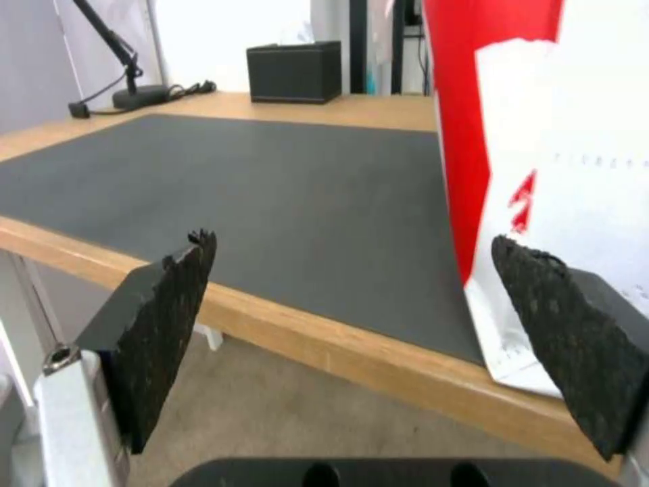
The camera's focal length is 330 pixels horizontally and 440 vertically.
The distance from the camera to point <341, 170> is 467 millimetres.
The distance from the camera to point <380, 379> is 250 millimetres.
The distance from the camera to point <436, 358> is 235 millimetres.
